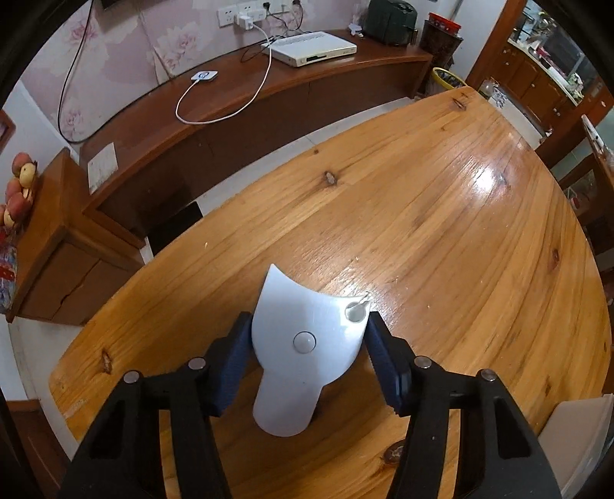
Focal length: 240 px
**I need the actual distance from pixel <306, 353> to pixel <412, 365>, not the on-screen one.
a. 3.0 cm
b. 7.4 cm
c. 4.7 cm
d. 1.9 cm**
c

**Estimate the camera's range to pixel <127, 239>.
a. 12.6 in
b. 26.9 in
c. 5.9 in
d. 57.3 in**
b

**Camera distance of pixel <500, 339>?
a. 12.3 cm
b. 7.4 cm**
a

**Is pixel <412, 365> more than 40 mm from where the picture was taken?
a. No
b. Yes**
b

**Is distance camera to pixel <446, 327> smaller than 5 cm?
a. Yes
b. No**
b

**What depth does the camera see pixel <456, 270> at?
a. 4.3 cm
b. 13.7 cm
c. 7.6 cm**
b

